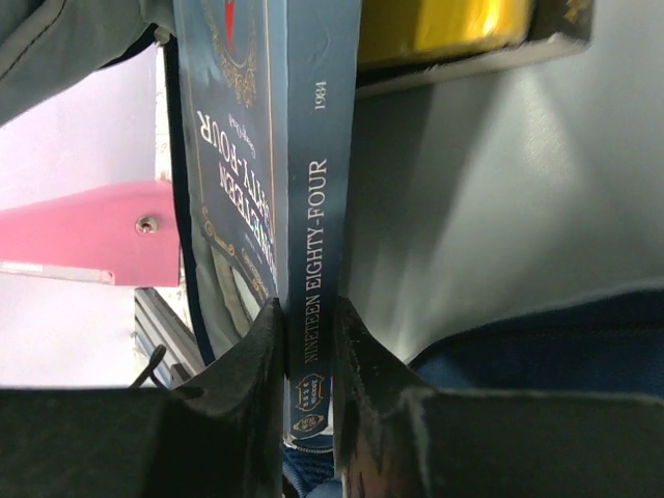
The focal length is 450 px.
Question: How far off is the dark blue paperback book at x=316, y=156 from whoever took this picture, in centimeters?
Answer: 10.1 centimeters

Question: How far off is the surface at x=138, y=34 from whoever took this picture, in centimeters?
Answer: 25.5 centimeters

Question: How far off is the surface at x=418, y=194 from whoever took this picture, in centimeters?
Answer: 16.2 centimeters

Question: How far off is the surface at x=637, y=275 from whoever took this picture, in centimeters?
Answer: 11.0 centimeters

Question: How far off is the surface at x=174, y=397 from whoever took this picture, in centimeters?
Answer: 3.6 centimeters

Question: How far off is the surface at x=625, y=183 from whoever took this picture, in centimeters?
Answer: 11.0 centimeters

